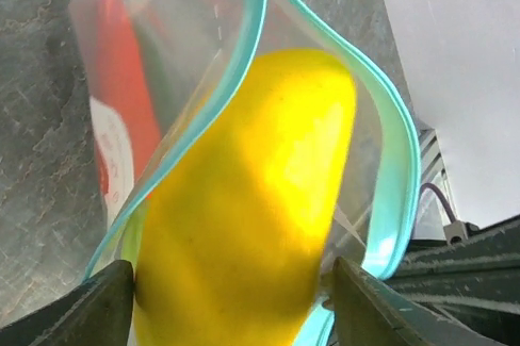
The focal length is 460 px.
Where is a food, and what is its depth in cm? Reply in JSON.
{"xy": [238, 218], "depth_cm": 12.9}
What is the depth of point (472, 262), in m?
0.15
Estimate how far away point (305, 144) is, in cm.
12.9
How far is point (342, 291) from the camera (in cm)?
12.9
